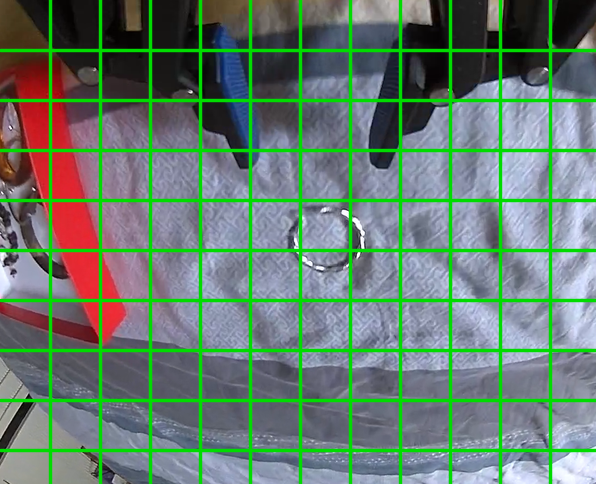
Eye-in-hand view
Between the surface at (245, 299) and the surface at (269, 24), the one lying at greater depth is the surface at (245, 299).
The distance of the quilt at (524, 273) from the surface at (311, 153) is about 13.4 cm.
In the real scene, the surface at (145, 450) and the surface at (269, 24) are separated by 65.7 cm, point to point.
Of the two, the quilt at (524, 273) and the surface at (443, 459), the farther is the surface at (443, 459).
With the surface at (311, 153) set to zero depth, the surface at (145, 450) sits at 33.0 cm.
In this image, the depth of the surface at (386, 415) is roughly 24.6 cm.
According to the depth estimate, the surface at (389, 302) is 18.4 cm from the camera.
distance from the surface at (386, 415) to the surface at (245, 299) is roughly 15.8 cm
